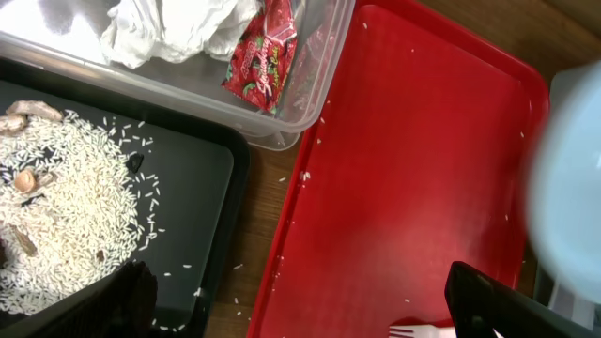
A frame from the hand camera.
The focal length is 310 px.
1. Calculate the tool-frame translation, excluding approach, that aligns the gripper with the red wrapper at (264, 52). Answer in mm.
33 mm to the left, 47 mm up
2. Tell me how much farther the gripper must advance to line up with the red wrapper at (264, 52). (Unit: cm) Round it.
about 22 cm
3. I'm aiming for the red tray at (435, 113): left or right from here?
right
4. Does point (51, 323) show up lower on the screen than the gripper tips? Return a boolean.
true
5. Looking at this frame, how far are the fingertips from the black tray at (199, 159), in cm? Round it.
about 20 cm
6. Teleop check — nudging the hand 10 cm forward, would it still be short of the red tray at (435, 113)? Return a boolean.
true
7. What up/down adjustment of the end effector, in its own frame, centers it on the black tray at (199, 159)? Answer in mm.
37 mm down
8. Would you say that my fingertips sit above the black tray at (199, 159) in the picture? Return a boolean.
false
